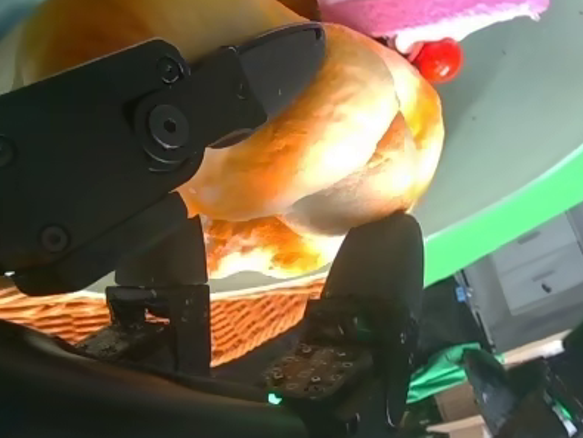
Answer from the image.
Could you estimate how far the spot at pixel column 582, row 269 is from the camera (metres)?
1.956 metres.

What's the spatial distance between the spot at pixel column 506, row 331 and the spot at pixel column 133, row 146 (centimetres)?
Just about 228.3 centimetres.

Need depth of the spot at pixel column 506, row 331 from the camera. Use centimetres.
It's about 214.8 centimetres away.

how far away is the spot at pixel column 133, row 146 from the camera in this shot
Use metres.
Around 0.078 metres.

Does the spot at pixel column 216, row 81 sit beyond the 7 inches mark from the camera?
No

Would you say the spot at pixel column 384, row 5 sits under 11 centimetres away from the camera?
No

